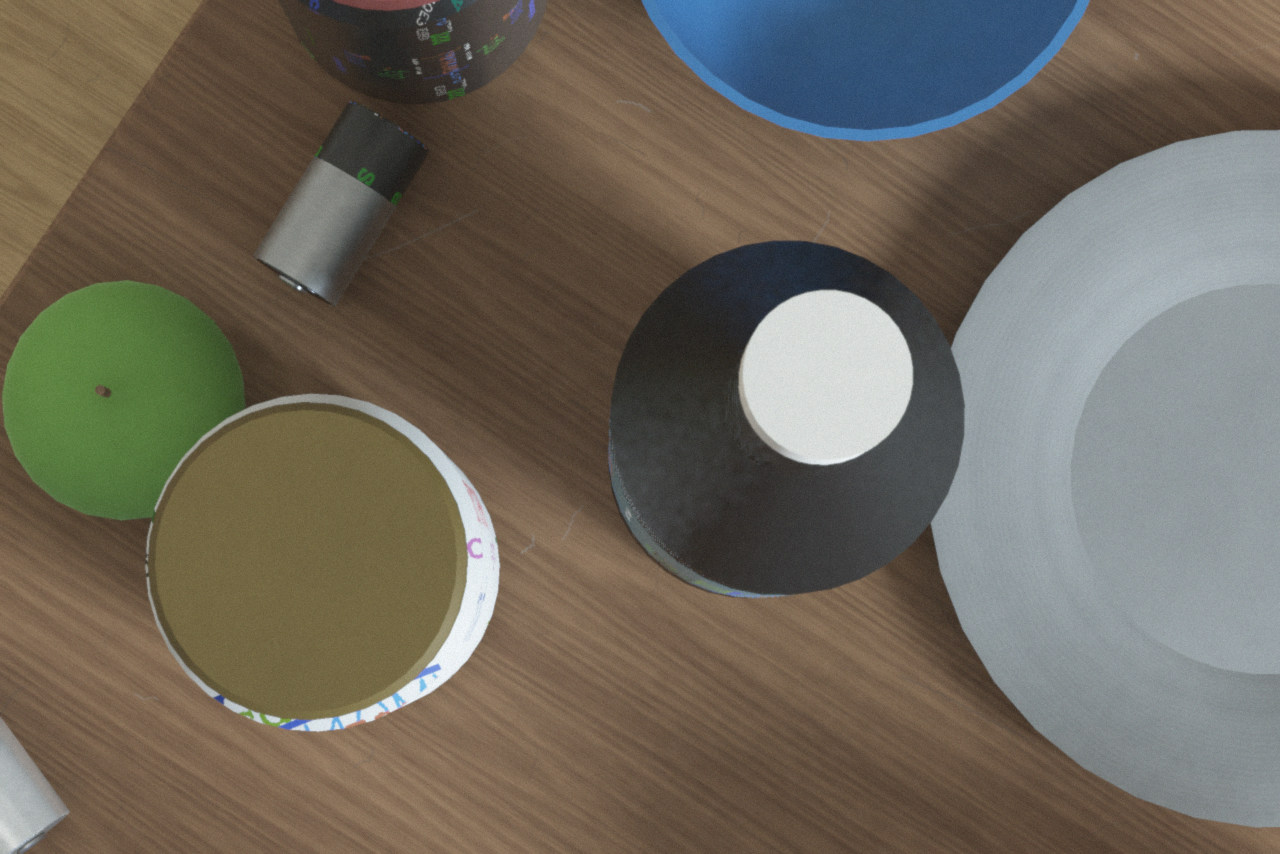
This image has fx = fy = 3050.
the battery seen at (341, 203) depth (from camera)	81.4 cm.
camera range to the point at (1138, 797)	81.6 cm.
the point at (935, 277) distance from lens	84.1 cm.
which farther the bottle seen at (783, 421) vs the jar seen at (320, 563)	The jar.
farther item, the point at (354, 528) vs the point at (808, 122)	The point at (808, 122).
the point at (219, 459) z-depth	69.4 cm.
